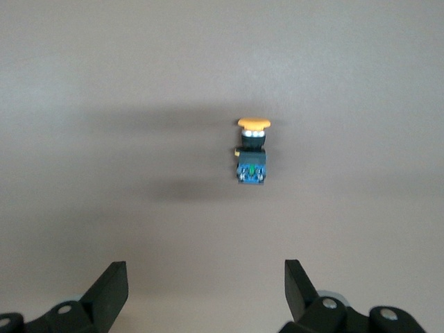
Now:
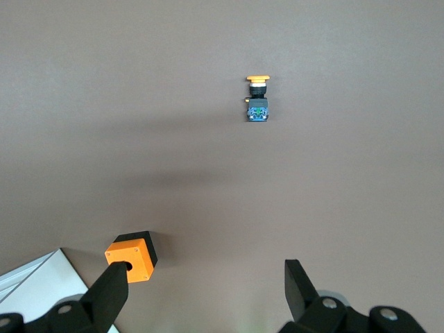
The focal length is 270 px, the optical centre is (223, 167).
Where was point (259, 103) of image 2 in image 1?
[253, 159]
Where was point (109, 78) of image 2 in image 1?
[47, 110]
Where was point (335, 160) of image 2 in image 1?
[353, 236]
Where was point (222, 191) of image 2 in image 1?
[198, 267]
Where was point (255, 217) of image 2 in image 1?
[242, 301]
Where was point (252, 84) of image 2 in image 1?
[246, 132]
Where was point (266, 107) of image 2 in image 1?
[263, 165]
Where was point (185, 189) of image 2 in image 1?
[149, 261]
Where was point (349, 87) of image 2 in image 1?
[379, 141]
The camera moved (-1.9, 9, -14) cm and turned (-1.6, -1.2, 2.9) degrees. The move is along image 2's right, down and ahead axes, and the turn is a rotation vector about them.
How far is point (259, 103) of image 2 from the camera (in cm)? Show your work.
Match in image 1: (253, 159)
Lens distortion: small
Without the rotation = (253, 159) rotated by (1.6, 1.2, -2.9) degrees = (258, 150)
Shift in y = 150 - 103 = 47 px
Pixels from centre = 150 - 167 = -17 px
Depth = (focal length * move down - pixels from centre * move ahead) / shift = (270 * 9 - (-17) * (-14)) / 47 = (2430 - 238) / 47 = 2192 / 47 = 46.6 cm
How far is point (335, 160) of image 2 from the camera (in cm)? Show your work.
Match in image 1: (353, 236)
Lens distortion: small
Without the rotation = (353, 236) rotated by (1.6, 1.2, -2.9) degrees = (362, 222)
Shift in y = 222 - 160 = 62 px
Pixels from centre = 222 - 167 = 55 px
Depth = (focal length * move down - pixels from centre * move ahead) / shift = (270 * 9 - 55 * (-14)) / 62 = (2430 - (-770)) / 62 = 3200 / 62 = 51.6 cm
